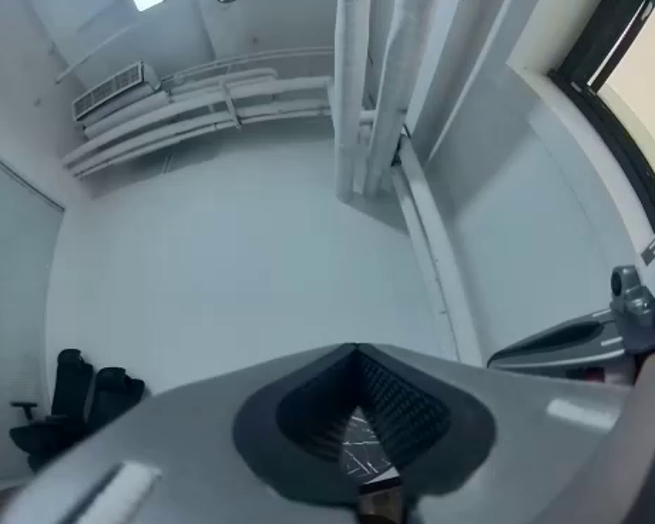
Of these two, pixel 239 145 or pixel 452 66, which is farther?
pixel 239 145

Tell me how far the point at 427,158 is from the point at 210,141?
1827mm

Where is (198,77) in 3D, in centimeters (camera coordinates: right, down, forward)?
(-107.5, -140.9, 122.7)

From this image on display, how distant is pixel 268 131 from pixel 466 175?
1.628 m

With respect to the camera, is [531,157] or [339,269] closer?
[531,157]

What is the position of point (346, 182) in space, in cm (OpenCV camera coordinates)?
(11.4, -48.7, 126.0)

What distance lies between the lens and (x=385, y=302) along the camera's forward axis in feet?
4.105

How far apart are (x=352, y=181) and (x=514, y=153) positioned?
903 millimetres

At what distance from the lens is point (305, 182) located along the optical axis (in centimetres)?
149.7

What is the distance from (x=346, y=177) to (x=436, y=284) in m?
0.781

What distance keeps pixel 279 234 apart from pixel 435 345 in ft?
3.907

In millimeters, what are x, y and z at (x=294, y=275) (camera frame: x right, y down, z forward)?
(-203, 84, 1311)

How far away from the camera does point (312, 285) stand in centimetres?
129.2

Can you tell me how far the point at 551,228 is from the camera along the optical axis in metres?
0.469

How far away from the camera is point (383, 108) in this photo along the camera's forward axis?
753mm

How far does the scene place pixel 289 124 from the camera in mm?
1685

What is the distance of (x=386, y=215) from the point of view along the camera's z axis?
1408 mm

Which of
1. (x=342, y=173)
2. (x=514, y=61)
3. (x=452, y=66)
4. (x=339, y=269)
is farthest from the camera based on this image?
(x=339, y=269)

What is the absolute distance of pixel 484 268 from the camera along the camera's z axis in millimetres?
844

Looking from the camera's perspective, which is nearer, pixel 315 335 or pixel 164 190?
pixel 315 335

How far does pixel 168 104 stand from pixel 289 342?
1824 millimetres

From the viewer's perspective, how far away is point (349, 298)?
1.267 metres

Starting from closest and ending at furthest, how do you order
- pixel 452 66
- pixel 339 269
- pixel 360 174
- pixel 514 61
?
pixel 514 61 → pixel 452 66 → pixel 339 269 → pixel 360 174
